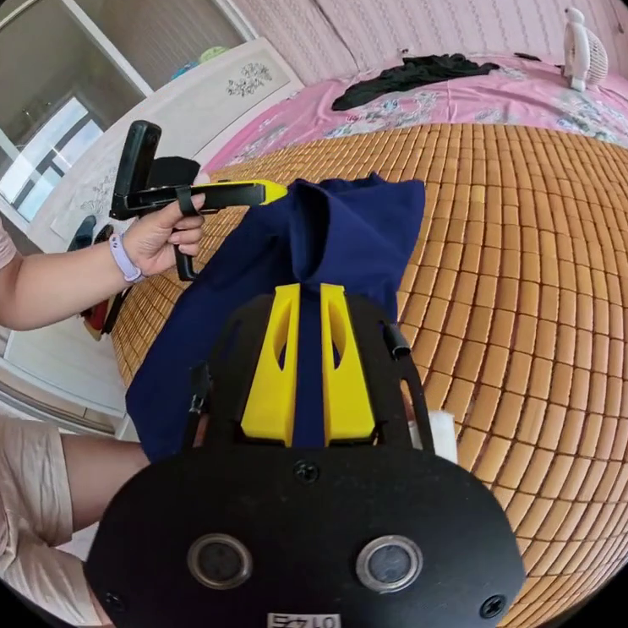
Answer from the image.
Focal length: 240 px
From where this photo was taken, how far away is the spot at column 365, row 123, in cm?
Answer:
55.1 centimetres
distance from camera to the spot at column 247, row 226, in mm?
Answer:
464 millimetres
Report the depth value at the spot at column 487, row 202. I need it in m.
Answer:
0.265 metres
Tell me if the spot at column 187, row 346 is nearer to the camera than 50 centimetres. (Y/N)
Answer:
Y
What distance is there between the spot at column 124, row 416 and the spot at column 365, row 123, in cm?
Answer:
219.9 centimetres
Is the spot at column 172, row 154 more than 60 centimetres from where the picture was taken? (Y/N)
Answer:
Y
